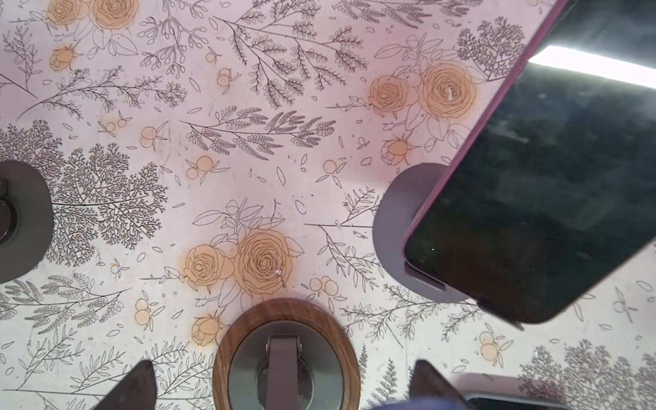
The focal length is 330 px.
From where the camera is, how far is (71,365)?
0.669 ft

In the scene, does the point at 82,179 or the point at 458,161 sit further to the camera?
the point at 82,179

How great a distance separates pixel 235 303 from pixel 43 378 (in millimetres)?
138

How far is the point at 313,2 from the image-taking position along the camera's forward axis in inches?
9.59

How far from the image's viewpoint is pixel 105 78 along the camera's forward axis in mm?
225

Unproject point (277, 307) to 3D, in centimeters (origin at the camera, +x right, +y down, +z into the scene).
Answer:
(-3.4, 6.2, 21.3)

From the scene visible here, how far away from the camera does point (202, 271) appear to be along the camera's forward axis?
217 millimetres

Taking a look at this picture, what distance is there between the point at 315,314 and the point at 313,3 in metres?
0.21

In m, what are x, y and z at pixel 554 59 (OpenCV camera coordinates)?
(0.071, -0.044, 0.113)

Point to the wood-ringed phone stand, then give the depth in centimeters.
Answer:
(346, 370), 21.1 centimeters

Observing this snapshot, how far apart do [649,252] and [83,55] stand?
16.40 inches

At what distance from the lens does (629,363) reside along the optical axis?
0.771 feet

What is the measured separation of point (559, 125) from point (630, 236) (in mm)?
49

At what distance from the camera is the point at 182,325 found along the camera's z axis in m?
0.21

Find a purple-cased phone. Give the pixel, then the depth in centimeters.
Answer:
(588, 162), 12.6 centimeters

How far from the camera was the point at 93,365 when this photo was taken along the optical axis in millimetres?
205

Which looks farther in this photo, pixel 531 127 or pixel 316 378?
pixel 316 378

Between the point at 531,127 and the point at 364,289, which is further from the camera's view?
the point at 364,289

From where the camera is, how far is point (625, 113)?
11.6 centimetres
